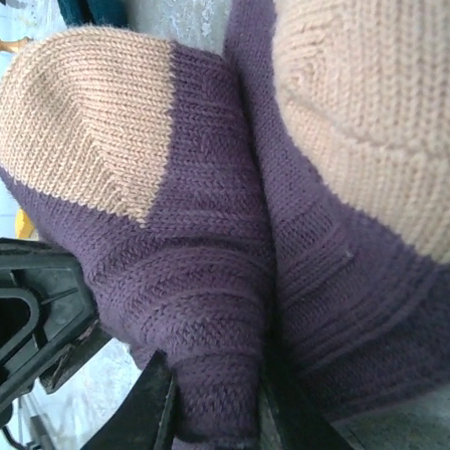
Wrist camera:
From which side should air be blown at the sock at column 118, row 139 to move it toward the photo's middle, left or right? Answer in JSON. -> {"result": "left"}
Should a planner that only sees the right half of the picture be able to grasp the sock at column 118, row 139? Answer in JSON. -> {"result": "no"}
